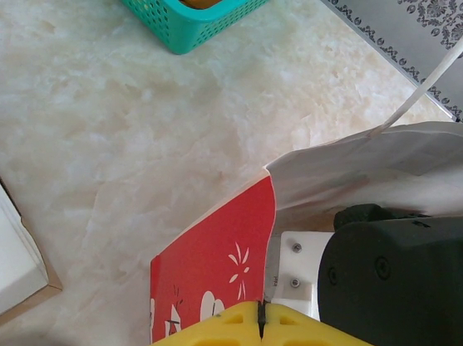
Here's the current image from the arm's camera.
* **Fingers up or down in cam image for the green basket seen at (183, 26):** Up
* **side shift to align with the green basket seen at (183, 26):** 8.6 cm to the left
* **the green basket seen at (183, 26) ahead of fingertips along the tool axis:** 33.0 cm
